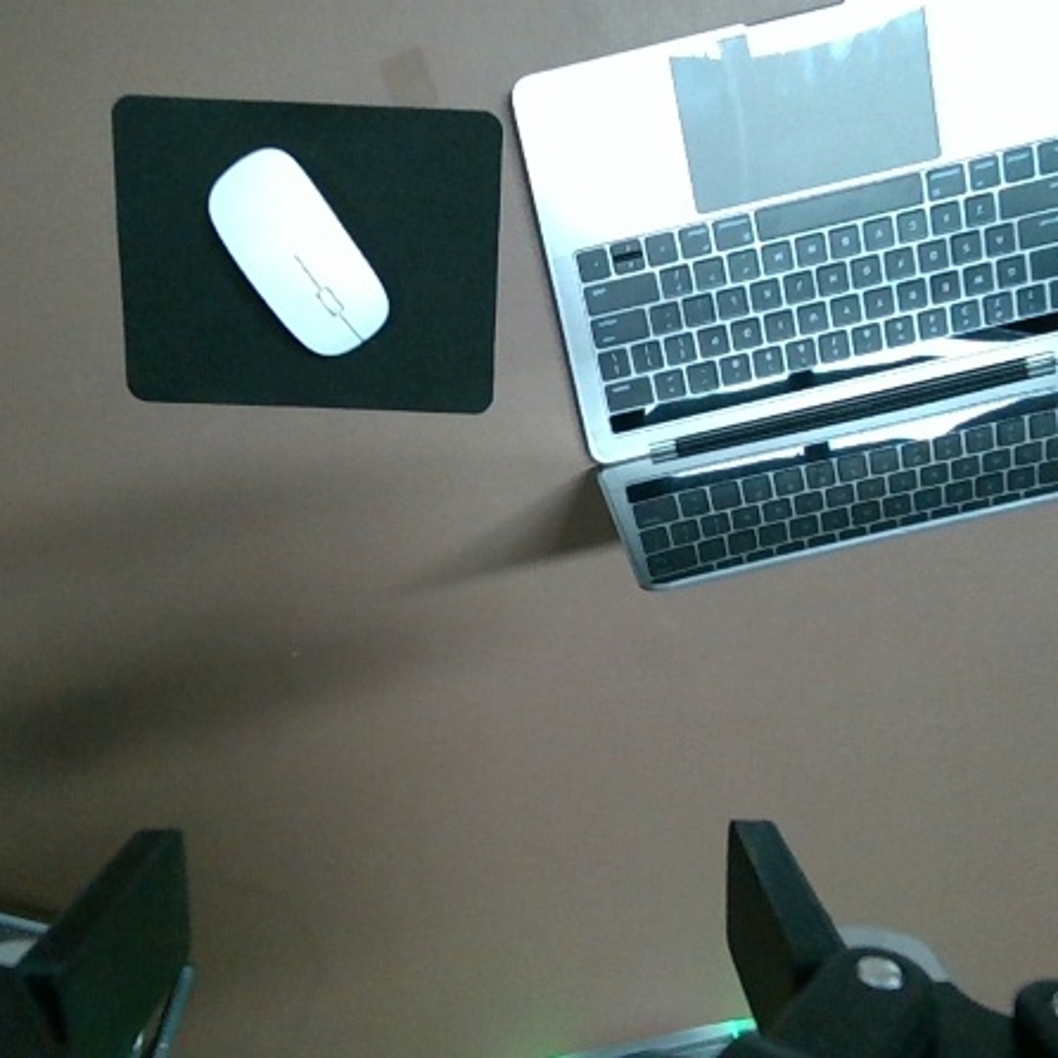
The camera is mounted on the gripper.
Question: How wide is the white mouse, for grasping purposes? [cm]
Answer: 5.6

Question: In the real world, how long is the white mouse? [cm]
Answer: 11.3

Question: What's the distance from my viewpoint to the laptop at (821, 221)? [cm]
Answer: 49.4

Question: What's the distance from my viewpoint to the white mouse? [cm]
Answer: 48.0

